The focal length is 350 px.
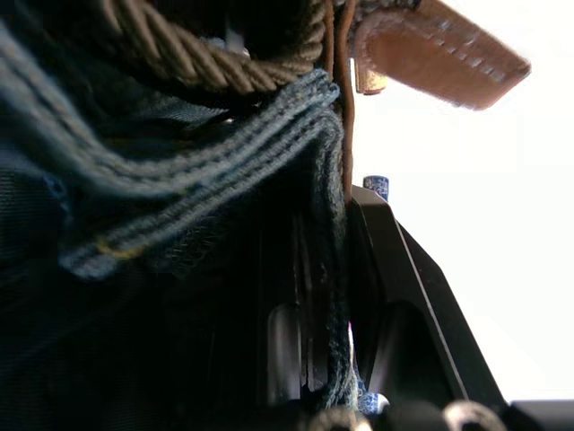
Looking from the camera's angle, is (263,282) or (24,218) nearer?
(263,282)

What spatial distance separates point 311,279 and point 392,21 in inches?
2.30

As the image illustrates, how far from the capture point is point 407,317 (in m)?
0.059

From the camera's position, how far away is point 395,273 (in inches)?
2.42

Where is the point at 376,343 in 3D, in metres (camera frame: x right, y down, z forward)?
(0.016, 0.023, 0.062)

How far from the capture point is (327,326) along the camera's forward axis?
0.233 ft

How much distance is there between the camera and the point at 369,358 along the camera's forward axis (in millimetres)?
64

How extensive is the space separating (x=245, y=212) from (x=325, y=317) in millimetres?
28

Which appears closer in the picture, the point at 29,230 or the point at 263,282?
the point at 263,282

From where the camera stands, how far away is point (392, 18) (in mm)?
76

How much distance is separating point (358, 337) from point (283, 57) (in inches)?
2.12

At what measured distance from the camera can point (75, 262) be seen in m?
0.067

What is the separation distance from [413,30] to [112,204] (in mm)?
74

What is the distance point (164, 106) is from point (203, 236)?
30 millimetres

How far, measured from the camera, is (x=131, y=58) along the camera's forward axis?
0.190 feet

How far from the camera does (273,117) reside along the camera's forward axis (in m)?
0.061

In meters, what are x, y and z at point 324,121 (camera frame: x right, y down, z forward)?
(0.007, -0.017, 0.067)

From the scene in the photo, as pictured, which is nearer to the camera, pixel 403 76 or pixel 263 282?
pixel 263 282

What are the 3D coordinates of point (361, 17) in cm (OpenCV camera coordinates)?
(1.6, -4.1, 7.4)

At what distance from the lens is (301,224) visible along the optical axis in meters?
0.070
